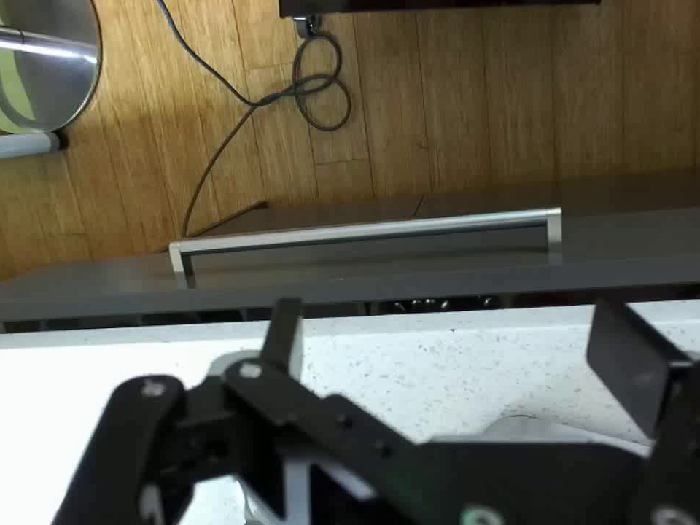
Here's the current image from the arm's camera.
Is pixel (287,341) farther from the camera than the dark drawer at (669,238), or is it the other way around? The dark drawer at (669,238) sits farther back.
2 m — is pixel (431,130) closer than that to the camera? Yes
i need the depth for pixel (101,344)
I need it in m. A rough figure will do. About 0.44 m.
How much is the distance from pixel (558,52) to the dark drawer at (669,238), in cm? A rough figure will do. That's roughly 81 cm.
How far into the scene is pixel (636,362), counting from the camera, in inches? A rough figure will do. The camera is 5 in from pixel (636,362).
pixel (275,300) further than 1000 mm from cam No
